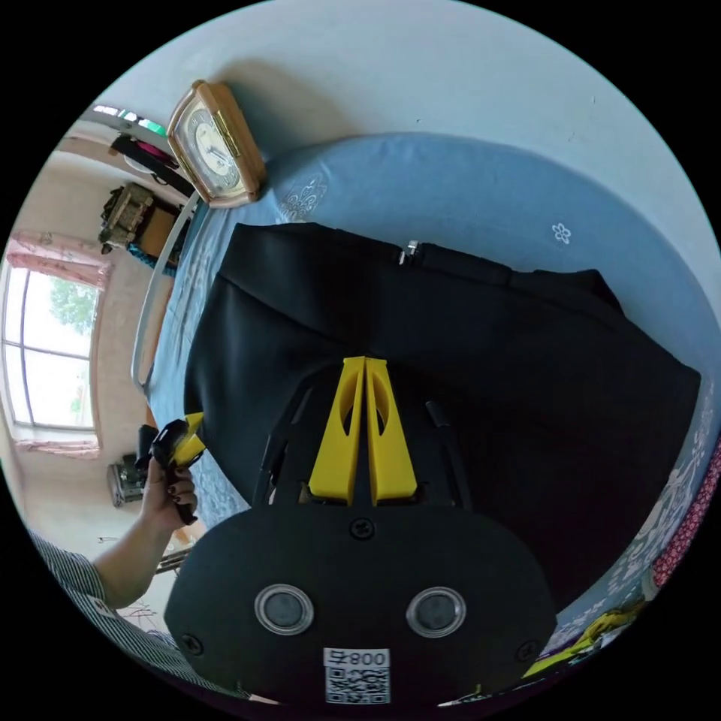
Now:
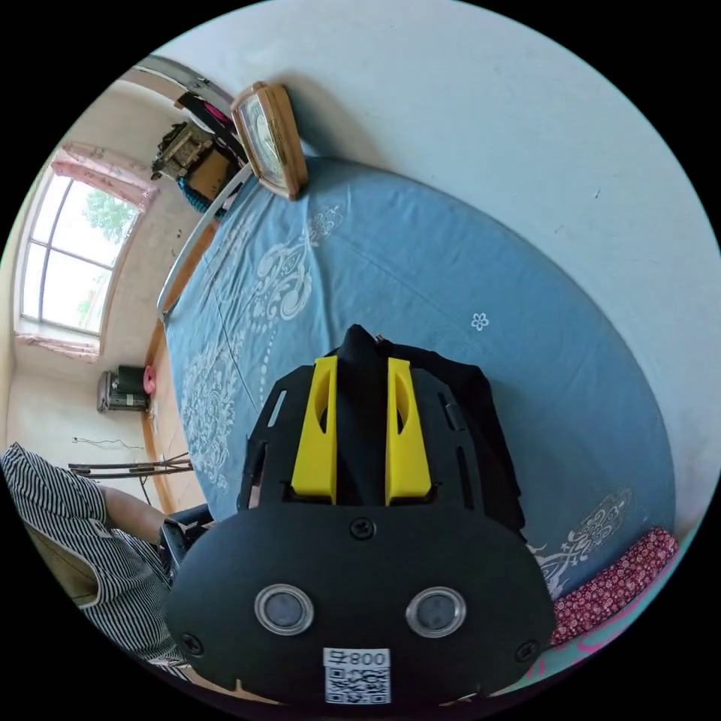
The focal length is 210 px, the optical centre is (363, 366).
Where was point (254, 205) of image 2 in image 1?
[210, 230]
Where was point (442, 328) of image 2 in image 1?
[529, 251]
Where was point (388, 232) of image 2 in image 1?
[396, 175]
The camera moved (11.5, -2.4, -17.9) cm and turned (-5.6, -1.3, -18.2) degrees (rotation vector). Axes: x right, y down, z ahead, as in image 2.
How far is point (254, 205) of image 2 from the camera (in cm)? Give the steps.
In image 1: (210, 230)
Lens distortion: too large to triangulate
Depth by eye ~ 74.4 cm
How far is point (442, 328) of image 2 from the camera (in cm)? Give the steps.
In image 1: (529, 251)
Lens distortion: too large to triangulate
Depth by eye ~ 35.8 cm
